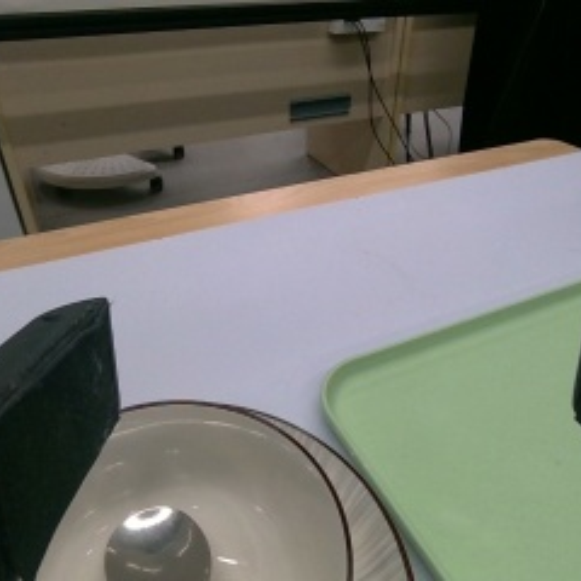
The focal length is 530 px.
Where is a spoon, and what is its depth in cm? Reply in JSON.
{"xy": [158, 548], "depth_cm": 18.9}
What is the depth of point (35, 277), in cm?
39.8
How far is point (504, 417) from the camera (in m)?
0.29
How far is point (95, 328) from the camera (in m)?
0.08
